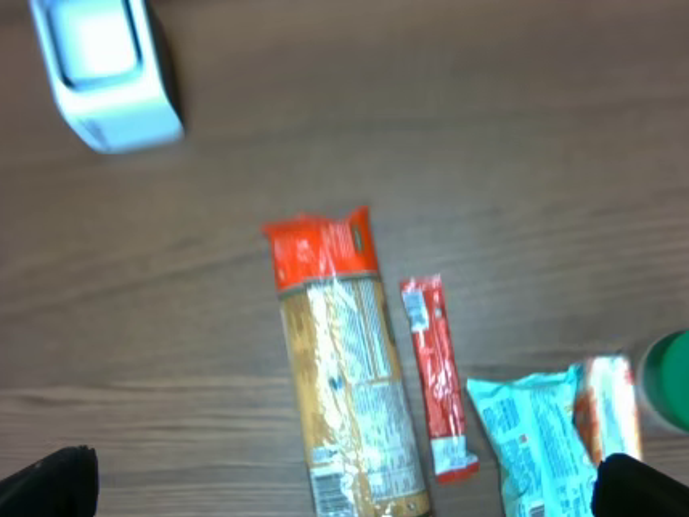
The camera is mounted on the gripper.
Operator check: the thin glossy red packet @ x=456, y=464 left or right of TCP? right
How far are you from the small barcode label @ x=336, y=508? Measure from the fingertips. 30.0 centimetres
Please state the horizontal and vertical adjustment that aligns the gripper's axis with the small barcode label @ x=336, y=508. left 0.9 centimetres and down 22.5 centimetres
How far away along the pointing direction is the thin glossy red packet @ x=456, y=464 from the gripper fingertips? 22.3 centimetres
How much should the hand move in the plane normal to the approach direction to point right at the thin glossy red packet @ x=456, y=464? right 8.0 centimetres and down 20.8 centimetres
